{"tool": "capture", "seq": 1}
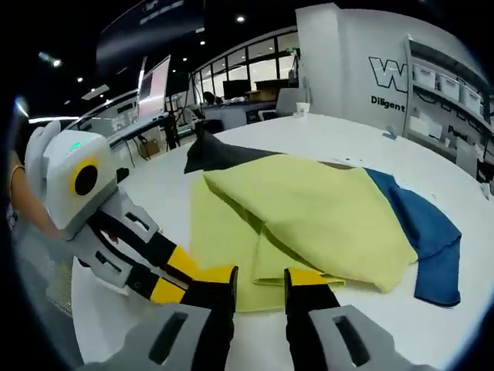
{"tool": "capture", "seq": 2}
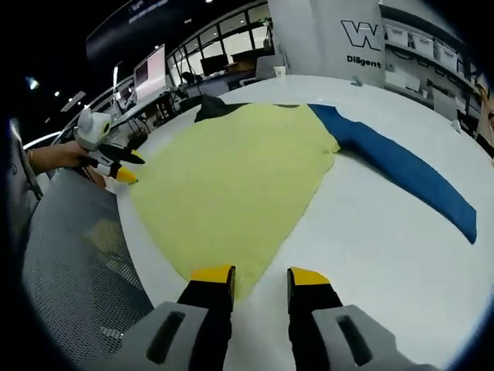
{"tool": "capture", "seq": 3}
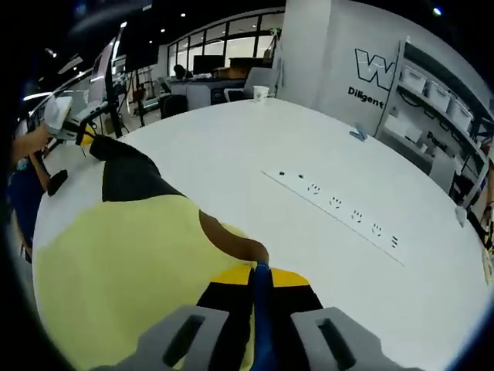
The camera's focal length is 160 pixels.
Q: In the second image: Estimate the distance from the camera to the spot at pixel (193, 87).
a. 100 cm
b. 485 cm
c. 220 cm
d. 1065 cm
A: c
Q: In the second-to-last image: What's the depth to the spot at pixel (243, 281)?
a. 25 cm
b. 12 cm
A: b
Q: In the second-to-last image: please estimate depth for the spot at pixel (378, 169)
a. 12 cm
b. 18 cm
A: b
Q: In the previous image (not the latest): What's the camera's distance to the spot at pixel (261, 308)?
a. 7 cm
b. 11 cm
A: b
